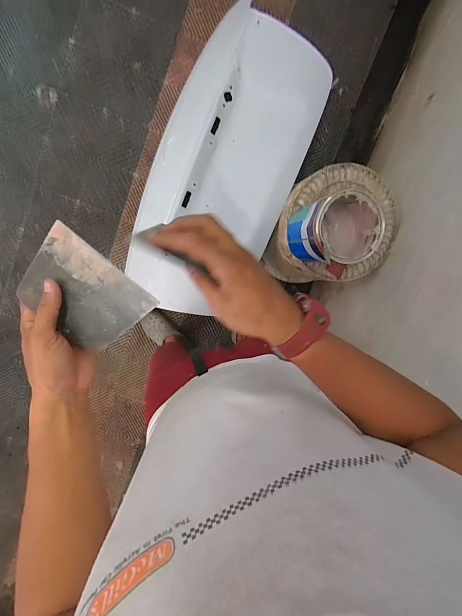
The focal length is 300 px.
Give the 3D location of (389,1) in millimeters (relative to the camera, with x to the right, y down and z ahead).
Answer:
(625, -1211, 1198)

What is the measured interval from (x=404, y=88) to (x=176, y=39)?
961 mm

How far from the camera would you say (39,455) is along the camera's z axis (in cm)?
33.5

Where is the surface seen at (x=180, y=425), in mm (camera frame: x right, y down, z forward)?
(-62, 144, 371)

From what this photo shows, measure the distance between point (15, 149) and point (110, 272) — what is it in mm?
1376

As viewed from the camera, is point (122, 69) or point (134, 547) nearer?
point (134, 547)

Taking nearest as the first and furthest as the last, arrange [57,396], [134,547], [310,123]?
[134,547] < [57,396] < [310,123]

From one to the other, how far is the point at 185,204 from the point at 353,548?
900 mm

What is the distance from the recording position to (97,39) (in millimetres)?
1240

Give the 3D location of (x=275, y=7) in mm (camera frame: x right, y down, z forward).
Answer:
(182, -1220, 1228)

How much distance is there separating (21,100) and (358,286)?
1.54 meters

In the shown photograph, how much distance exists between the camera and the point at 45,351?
1.050ft

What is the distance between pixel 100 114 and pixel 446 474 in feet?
5.22

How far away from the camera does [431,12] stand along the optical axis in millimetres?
1214

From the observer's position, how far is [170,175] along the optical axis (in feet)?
3.01

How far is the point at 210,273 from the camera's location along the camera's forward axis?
30.4 centimetres

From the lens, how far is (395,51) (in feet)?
4.75

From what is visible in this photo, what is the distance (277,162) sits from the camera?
0.89 meters

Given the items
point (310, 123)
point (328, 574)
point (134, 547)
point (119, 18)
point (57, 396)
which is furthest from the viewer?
point (119, 18)

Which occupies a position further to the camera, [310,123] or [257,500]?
[310,123]

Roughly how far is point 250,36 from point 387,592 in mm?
1187

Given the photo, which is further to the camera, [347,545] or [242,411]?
[242,411]

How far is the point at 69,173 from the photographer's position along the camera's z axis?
131.6cm
